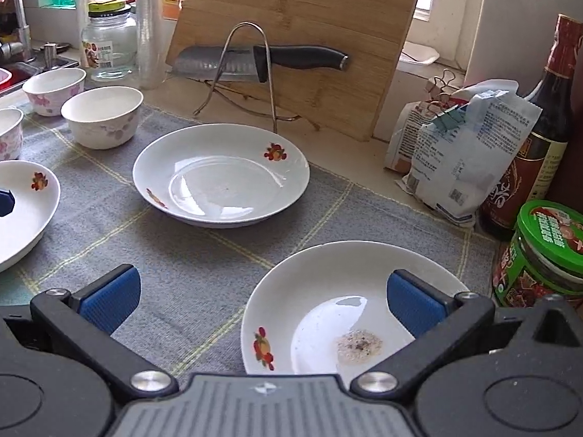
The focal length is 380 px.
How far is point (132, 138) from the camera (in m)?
0.49
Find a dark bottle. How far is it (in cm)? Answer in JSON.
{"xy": [528, 178], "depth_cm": 31.1}
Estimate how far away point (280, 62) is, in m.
0.44
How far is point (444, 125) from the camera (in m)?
0.37
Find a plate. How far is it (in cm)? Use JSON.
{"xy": [213, 175], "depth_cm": 41.9}
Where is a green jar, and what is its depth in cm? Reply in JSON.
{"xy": [556, 250], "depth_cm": 23.2}
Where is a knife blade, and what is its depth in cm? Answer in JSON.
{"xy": [245, 64], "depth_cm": 48.1}
